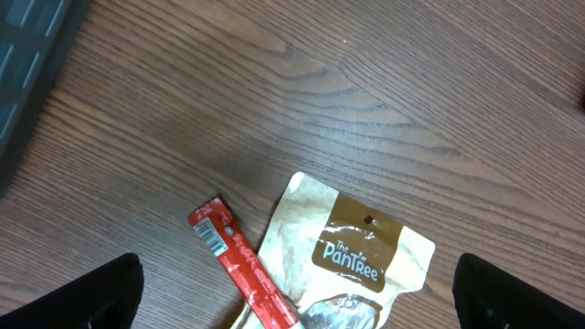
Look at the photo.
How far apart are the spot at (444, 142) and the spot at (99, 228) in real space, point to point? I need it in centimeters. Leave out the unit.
31.5
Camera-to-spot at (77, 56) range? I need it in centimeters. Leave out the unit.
23.1
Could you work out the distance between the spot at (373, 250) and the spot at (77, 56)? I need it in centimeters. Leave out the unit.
29.0
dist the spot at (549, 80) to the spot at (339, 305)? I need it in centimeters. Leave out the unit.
28.5
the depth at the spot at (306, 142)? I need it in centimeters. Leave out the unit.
26.0
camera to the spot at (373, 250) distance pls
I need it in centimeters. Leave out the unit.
26.0
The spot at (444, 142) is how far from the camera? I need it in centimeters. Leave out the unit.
27.4
